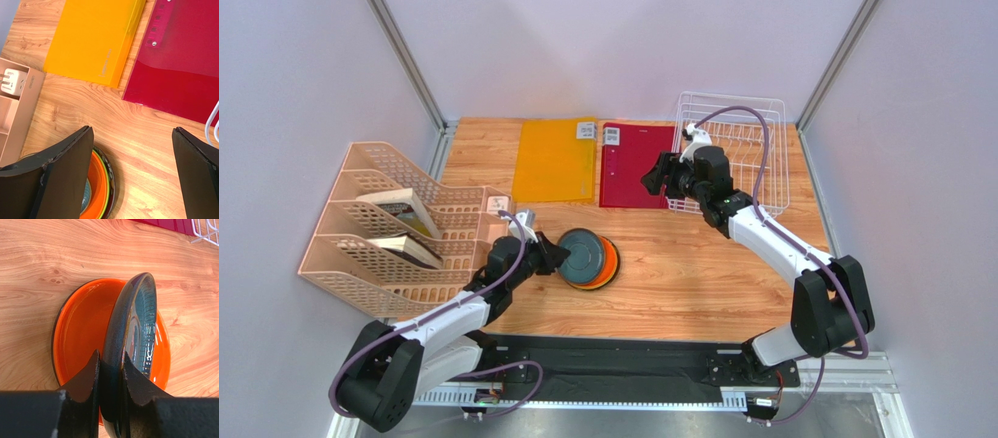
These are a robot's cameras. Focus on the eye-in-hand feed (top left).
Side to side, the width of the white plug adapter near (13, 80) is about 5.1 centimetres.
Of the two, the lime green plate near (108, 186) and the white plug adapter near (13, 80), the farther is the white plug adapter.
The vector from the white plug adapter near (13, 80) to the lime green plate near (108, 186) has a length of 32.2 centimetres.
